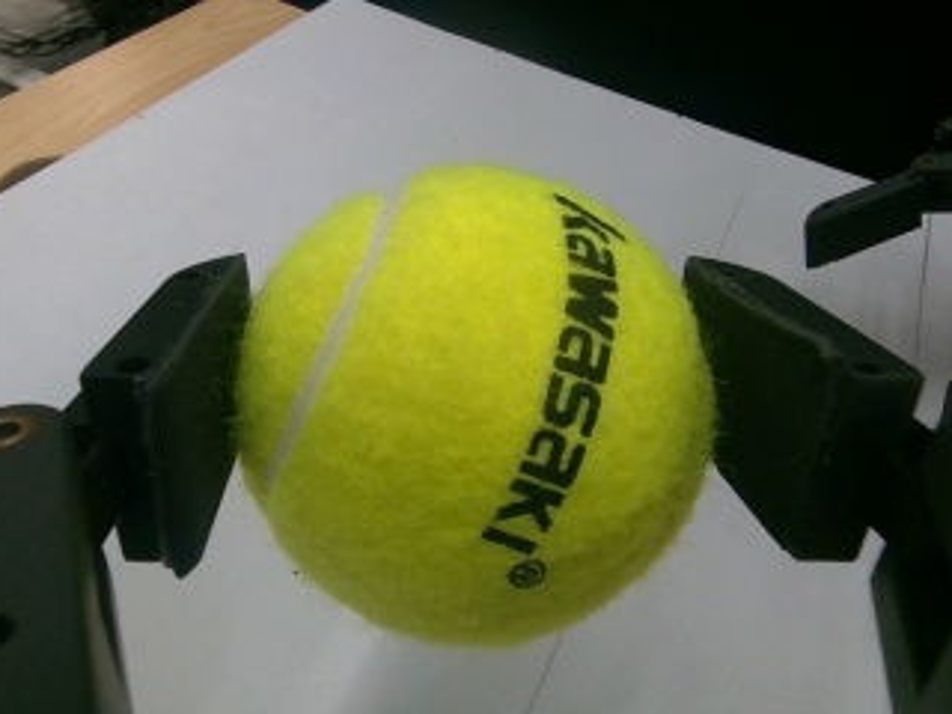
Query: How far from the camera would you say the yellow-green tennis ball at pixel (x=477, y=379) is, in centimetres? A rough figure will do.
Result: The yellow-green tennis ball at pixel (x=477, y=379) sits about 7 centimetres away.
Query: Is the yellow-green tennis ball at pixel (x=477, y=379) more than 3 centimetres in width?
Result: yep
